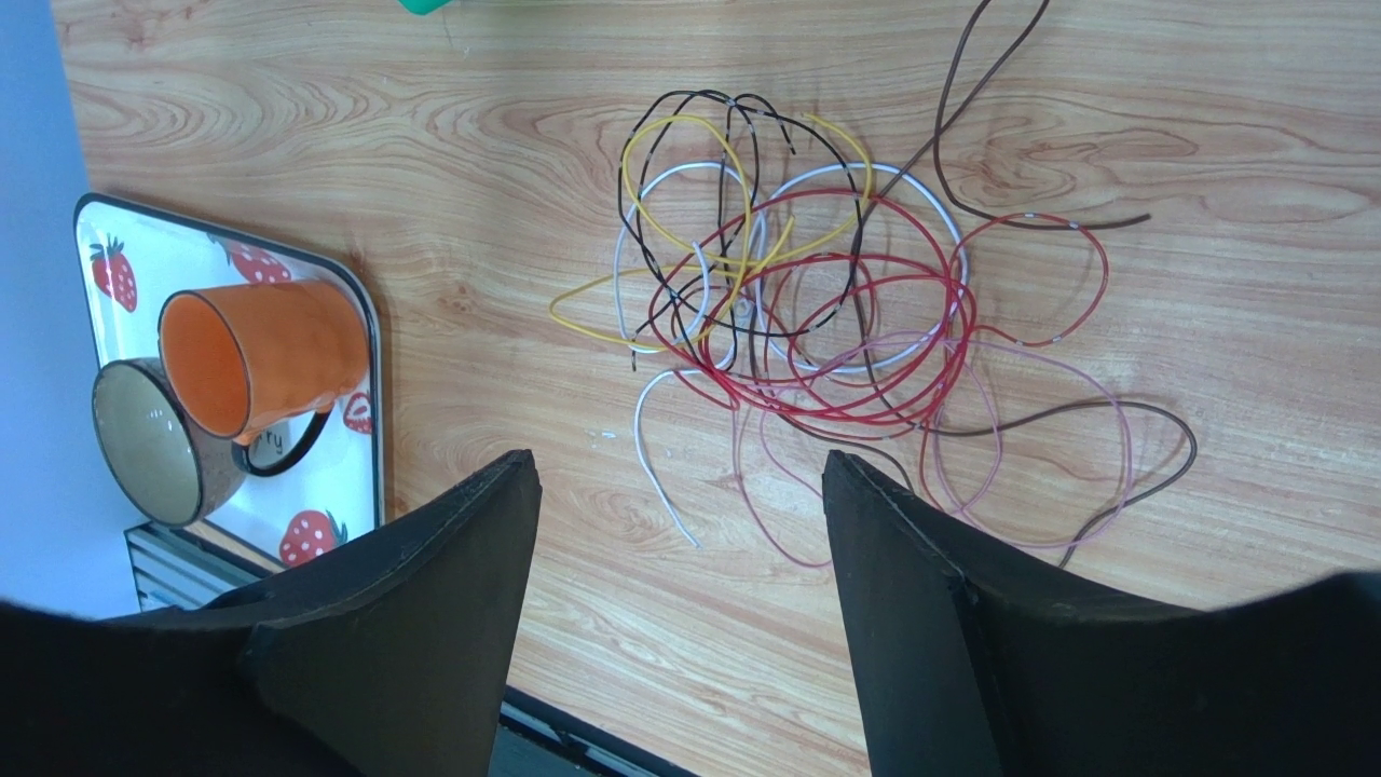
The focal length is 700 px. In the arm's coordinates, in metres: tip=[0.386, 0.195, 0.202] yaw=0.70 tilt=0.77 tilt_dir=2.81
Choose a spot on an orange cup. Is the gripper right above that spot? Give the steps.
Orange cup: at (261, 341)
Spot straight below the gripper: (869, 336)
Error right in the image ~ -0.326 m
Error up in the image ~ -0.014 m
Image right, in the arm's axes = (cos(yaw), sin(yaw)) = (cos(0.70), sin(0.70)) = (0.765, 0.644)
Image up, in the arm's axes = (-sin(yaw), cos(yaw)) = (-0.644, 0.765)
Move = error right * image right + error up * image up = -0.326 * (0.765, 0.644) + (-0.014) * (-0.644, 0.765) = (-0.240, -0.221) m
New position = tip + move = (0.386, 0.195) + (-0.240, -0.221) = (0.146, -0.026) m
Distance to move = sqrt((-0.240)**2 + (-0.221)**2) = 0.326 m
Lined up (within 0.02 m)? 0.326 >= 0.02, so no
